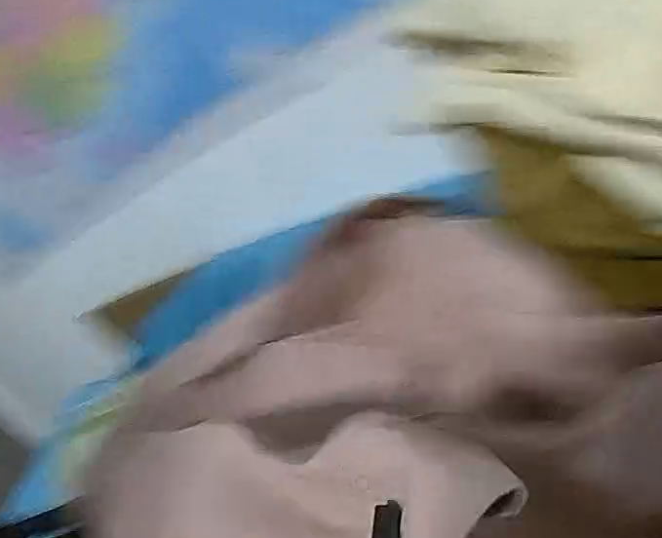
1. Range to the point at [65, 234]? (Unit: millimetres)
652
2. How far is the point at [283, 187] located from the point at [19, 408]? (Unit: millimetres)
1314
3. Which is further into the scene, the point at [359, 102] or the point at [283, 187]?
point at [283, 187]
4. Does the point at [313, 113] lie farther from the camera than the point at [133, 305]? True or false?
False
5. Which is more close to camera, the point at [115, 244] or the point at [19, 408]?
point at [115, 244]
